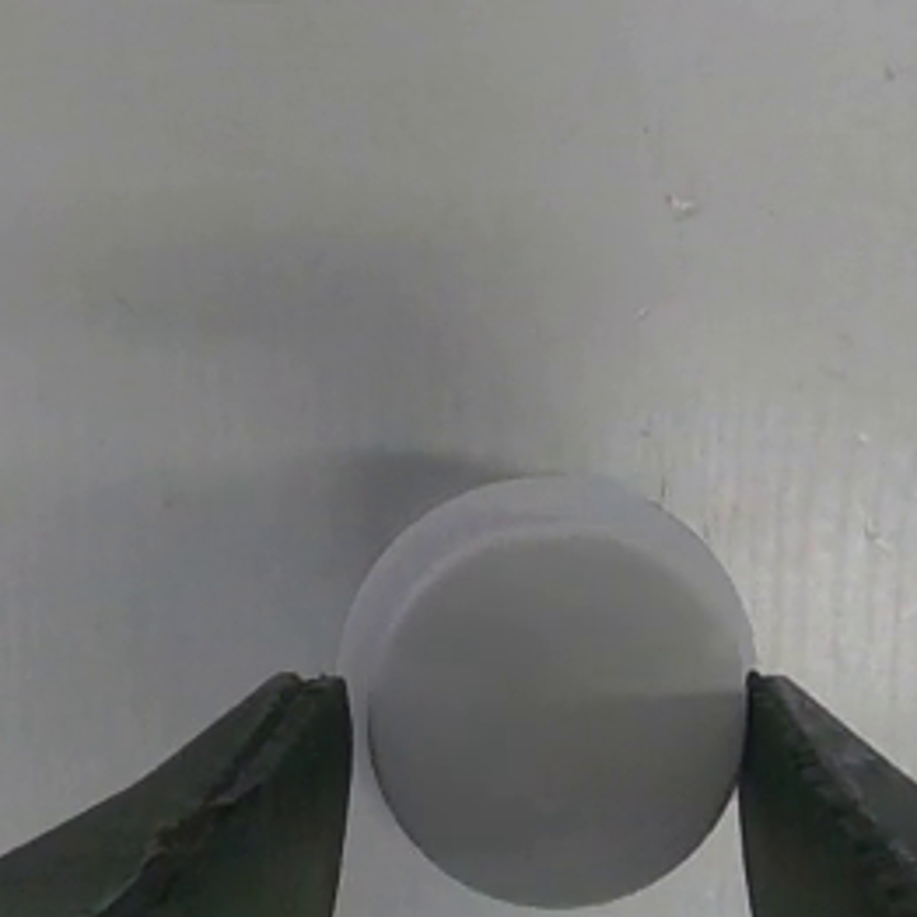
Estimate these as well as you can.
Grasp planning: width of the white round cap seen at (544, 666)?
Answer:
4.2cm
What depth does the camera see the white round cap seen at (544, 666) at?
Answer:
14.2cm
